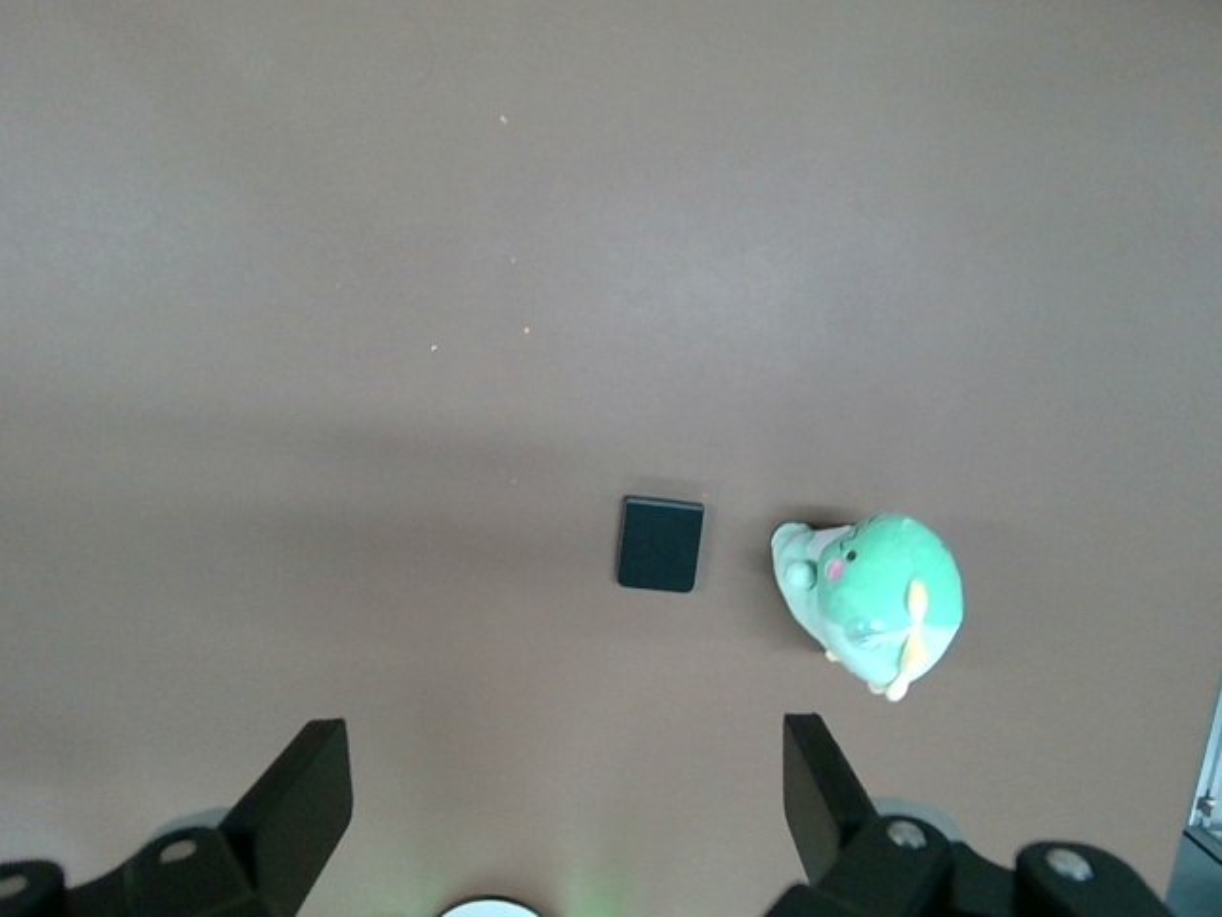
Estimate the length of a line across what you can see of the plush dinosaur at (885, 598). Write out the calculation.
True span ≈ 14.0 cm
Opposite edges: (816, 529), (940, 654)
Apparent span = √((940 - 816)² + (654 - 529)²) = 176 px
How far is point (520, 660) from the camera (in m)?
0.697
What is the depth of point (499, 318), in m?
0.648
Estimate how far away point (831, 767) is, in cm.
12.5
